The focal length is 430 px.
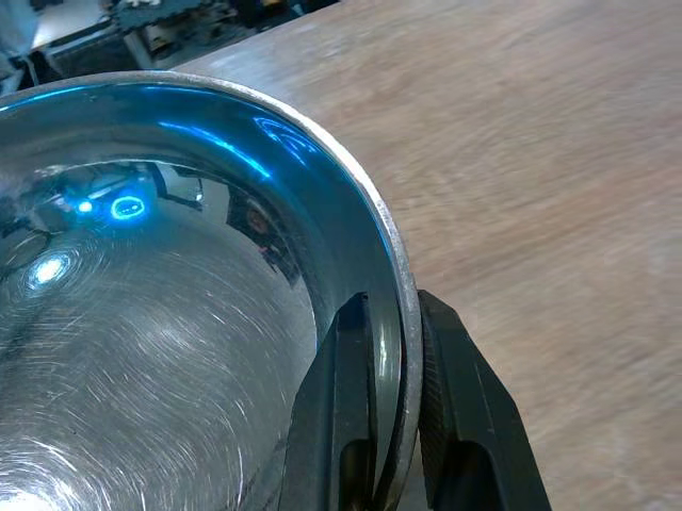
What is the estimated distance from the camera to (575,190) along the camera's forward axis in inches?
9.49

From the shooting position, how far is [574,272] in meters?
0.208

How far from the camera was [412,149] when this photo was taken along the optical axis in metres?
0.294

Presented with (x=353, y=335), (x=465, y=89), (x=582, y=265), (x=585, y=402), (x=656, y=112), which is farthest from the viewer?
(x=465, y=89)

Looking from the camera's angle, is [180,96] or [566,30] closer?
[180,96]

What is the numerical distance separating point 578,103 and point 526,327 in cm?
18.1

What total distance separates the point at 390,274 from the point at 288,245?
2.06 inches

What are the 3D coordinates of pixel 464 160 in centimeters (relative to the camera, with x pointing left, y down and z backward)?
(-7.8, -5.7, -27.7)

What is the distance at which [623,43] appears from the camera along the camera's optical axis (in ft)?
1.070

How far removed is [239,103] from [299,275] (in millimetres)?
56

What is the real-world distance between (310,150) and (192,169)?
2.21 inches

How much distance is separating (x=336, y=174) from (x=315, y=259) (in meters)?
0.029

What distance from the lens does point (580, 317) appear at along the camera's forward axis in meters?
0.192

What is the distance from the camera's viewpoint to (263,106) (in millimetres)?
125

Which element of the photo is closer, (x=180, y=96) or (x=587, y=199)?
(x=180, y=96)

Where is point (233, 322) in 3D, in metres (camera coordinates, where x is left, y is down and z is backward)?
(0.034, 0.023, -0.135)

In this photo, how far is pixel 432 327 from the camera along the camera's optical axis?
0.083 m

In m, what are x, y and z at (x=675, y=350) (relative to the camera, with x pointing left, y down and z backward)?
(-0.136, 0.042, -0.176)

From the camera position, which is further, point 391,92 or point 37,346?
point 391,92

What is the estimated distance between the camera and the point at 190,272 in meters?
0.147

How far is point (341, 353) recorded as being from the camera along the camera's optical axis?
0.256ft

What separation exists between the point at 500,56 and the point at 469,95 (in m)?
0.060

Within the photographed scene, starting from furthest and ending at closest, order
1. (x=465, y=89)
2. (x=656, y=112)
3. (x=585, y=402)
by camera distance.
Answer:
(x=465, y=89) > (x=656, y=112) > (x=585, y=402)
